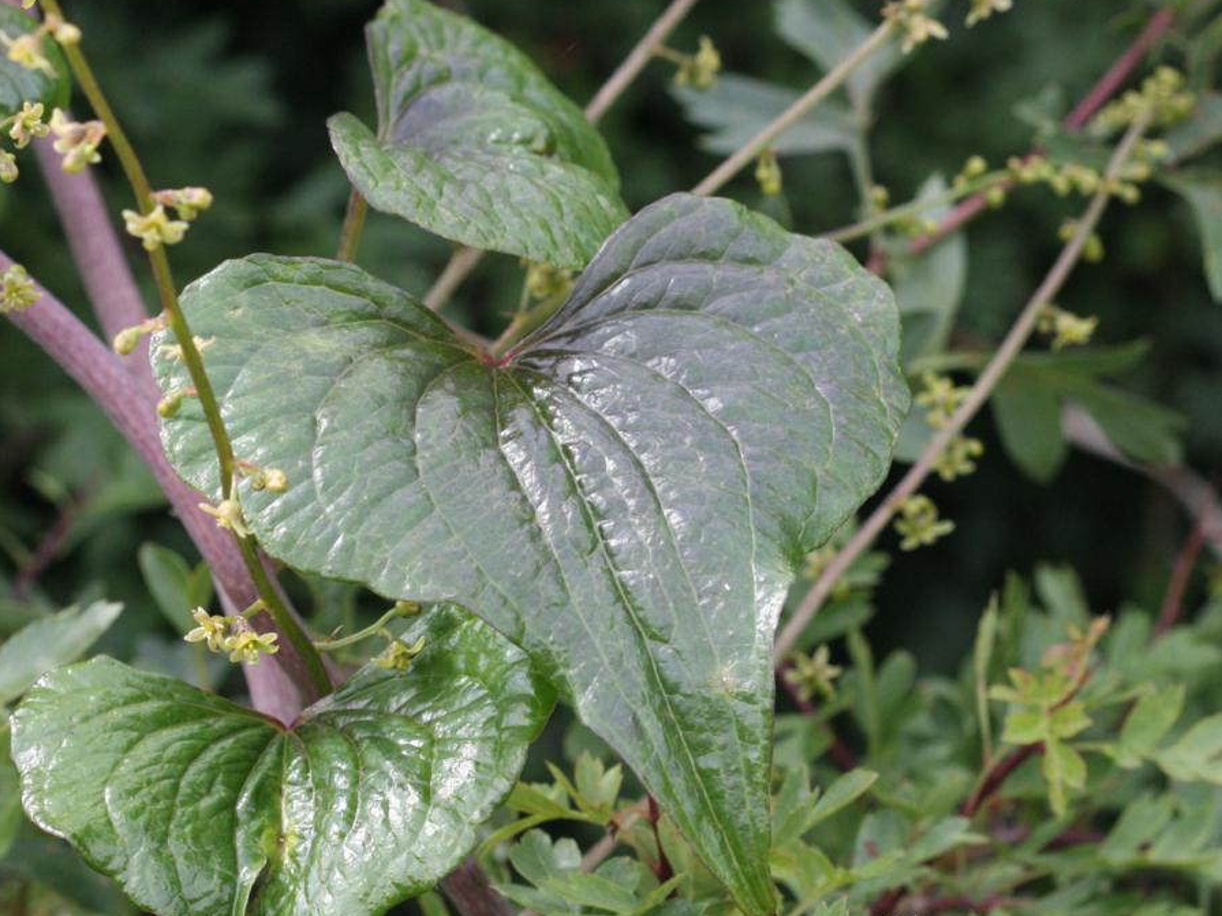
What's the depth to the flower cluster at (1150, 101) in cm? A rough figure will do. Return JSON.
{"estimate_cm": 35}
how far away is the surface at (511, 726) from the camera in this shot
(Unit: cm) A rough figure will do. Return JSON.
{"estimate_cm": 24}
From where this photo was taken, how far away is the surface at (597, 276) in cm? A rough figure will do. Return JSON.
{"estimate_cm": 26}
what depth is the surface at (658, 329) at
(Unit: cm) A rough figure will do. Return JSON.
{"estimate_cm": 25}
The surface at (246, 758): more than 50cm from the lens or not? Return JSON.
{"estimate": false}
